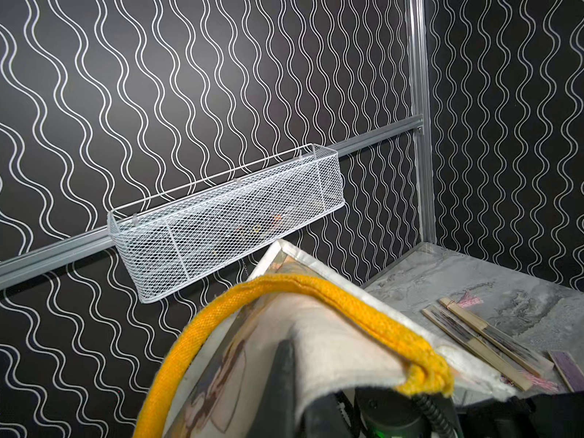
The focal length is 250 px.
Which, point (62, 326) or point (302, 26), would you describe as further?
point (302, 26)

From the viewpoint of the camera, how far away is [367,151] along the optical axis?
2.133 feet

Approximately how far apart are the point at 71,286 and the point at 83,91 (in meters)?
0.29

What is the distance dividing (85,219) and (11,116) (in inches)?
6.34

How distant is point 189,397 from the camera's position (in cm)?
11.7

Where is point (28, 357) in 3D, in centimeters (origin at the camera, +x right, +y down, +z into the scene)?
(-41.4, 20.4, 41.2)

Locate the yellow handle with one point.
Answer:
(297, 287)

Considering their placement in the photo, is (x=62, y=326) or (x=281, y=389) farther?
(x=62, y=326)

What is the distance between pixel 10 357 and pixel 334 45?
31.15 inches

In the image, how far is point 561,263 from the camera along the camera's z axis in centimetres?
54.0

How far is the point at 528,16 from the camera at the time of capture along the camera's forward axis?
1.430 ft

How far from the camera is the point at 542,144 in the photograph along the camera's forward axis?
0.49 metres

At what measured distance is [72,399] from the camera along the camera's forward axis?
452 mm

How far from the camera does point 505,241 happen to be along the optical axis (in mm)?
626

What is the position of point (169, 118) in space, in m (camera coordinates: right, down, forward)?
(-0.218, -0.169, 0.442)

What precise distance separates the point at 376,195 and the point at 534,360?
0.45 metres

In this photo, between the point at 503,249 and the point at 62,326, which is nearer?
the point at 62,326

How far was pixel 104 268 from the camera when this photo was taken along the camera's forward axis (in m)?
0.44
